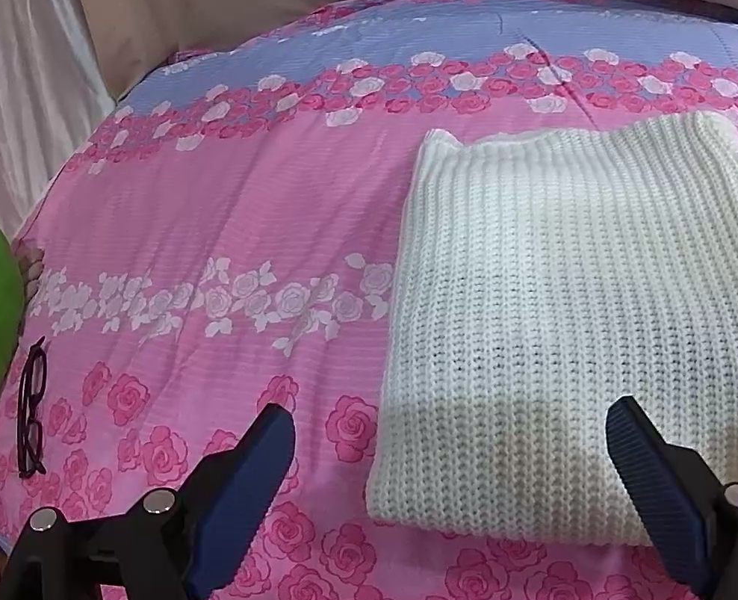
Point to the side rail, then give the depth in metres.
I can't spot any side rail.

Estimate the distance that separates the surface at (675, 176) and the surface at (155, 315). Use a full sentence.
The estimated distance from the surface at (155, 315) to the surface at (675, 176) is 0.376 m.

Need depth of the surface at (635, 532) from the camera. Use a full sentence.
Looking through the camera, the surface at (635, 532) is about 0.143 m away.

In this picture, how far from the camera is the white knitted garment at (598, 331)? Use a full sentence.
The white knitted garment at (598, 331) has a depth from the camera of 0.180 m.

